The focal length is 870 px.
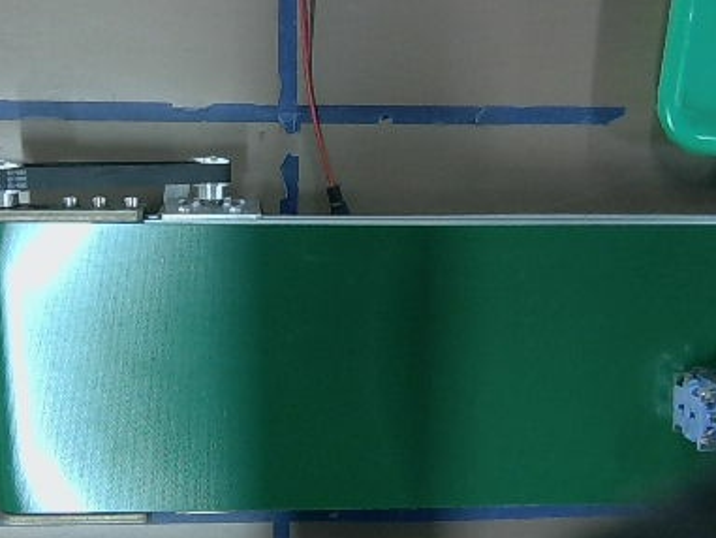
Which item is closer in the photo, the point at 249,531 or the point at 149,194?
the point at 149,194

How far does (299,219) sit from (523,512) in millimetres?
248

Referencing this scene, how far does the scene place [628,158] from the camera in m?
0.505

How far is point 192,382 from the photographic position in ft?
1.386

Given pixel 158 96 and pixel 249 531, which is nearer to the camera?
pixel 158 96

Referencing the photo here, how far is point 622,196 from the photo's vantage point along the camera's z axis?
51.0 cm

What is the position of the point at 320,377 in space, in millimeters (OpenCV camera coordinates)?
(-19, 54, 431)

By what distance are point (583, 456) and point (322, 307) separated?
0.159 m

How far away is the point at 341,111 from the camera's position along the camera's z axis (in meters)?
0.477

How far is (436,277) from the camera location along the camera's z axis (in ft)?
1.405

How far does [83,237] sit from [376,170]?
0.552ft

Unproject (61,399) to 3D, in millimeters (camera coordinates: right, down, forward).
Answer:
(-145, 64, 415)

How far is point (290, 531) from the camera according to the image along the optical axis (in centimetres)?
52.6

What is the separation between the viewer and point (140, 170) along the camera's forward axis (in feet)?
1.370

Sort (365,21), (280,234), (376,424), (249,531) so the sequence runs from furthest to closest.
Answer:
(249,531) > (365,21) > (376,424) > (280,234)

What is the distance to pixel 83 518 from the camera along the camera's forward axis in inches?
16.86

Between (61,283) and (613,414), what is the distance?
0.284 m

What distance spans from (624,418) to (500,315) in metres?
0.088

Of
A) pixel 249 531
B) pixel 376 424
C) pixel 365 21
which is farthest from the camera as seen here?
pixel 249 531

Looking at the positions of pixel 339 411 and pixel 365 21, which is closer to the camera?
pixel 339 411

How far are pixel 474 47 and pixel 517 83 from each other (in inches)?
1.23

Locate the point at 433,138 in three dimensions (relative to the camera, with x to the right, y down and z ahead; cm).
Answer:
(4.1, -7.2, 48.7)

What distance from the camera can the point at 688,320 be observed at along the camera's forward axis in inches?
17.80
